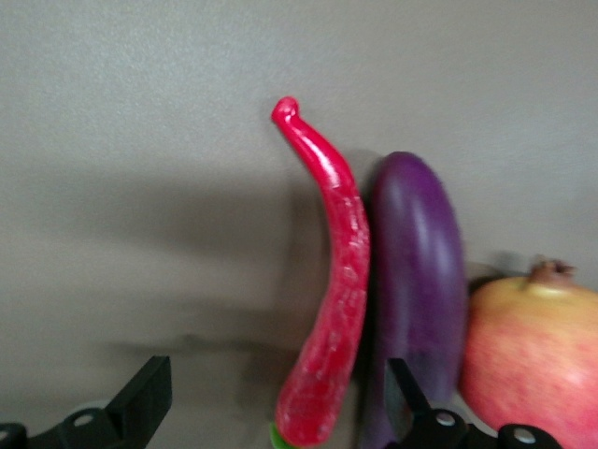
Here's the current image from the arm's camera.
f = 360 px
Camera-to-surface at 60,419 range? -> Approximately 0.166 metres
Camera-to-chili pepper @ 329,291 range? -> Approximately 0.163 metres
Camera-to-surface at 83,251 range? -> Approximately 0.151 metres
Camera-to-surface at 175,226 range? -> Approximately 0.157 metres
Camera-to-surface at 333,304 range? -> Approximately 0.160 metres
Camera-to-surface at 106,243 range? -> Approximately 0.152 metres
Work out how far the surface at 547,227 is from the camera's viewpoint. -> Approximately 0.198 metres
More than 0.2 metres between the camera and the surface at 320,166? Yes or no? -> No
